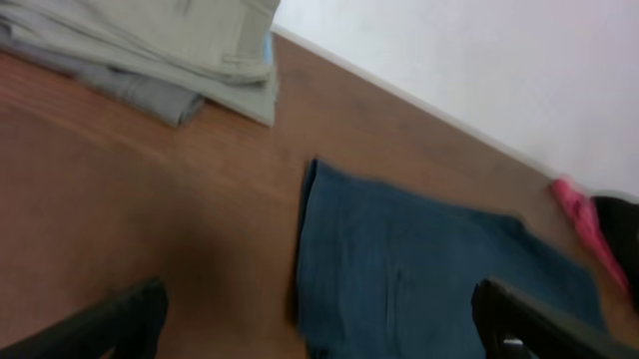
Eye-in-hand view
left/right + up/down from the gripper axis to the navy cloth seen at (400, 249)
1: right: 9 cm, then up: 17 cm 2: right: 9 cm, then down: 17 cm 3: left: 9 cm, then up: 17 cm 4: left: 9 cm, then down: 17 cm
2
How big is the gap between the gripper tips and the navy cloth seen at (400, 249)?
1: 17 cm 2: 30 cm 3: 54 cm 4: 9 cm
2
